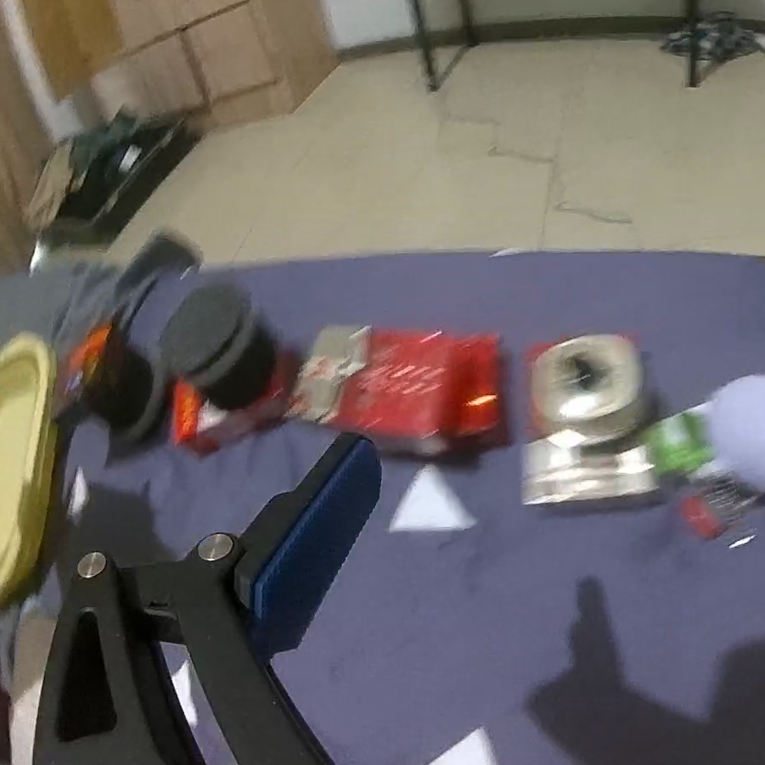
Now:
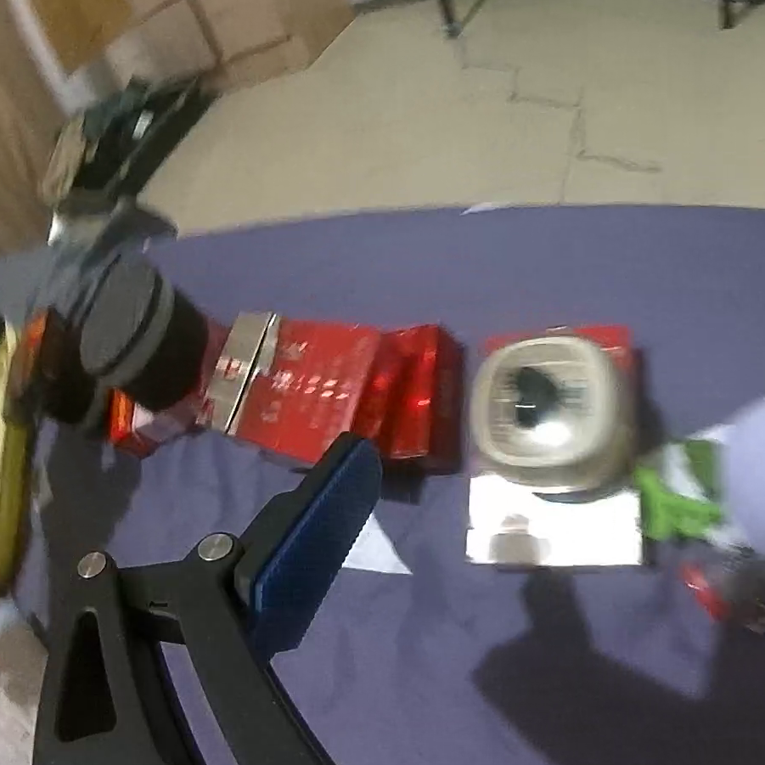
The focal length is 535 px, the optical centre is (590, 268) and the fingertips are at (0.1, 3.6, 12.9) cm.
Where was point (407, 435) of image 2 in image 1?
[475, 416]
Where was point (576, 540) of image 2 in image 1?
[606, 480]
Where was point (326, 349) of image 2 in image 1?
[409, 353]
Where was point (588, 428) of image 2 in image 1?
[624, 391]
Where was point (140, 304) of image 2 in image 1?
[232, 316]
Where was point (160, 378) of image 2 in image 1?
[235, 383]
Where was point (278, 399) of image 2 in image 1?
[369, 393]
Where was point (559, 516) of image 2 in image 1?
[593, 464]
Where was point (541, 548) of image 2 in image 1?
[579, 487]
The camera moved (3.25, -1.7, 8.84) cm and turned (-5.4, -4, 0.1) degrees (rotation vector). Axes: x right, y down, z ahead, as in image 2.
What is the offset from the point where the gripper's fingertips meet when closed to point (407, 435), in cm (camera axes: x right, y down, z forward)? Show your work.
In image 1: (475, 416)
Lens distortion: significant, but it mostly cancels in the depth
With the camera's turn undone = (475, 416) rotated by (5.4, 4, -0.1) degrees = (516, 362)
Shift in x = 516 - 407 = 109 px
Pixels from centre = 516 - 590 = -74 px
Depth = (focal length * move right - pixels from centre * move ahead) / shift = (535 * 3.25 - (-74) * 8.84) / 109 = (1738.75 - (-654.16)) / 109 = 2392.91 / 109 = 22.0 cm
Right of the camera ≈ -8.1 cm
Down from the camera ≈ 7.4 cm
From the fingertips = (right, down, depth) - fingertips = (-8.1, 7.4, 22.0) - (0.1, 3.6, 12.9) = (-8.2, 3.8, 9.1) cm
Between the fingers? no
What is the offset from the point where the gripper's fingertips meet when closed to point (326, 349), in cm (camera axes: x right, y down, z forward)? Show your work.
In image 1: (409, 353)
Lens distortion: too large to triangulate
Estimated depth ≈ 22.1 cm
Right of the camera ≈ -12.0 cm
Down from the camera ≈ 3.7 cm
From the fingertips = (right, down, depth) - fingertips = (-12.0, 3.7, 22.1) - (0.1, 3.6, 12.9) = (-12.1, 0.1, 9.2) cm
Between the fingers? no
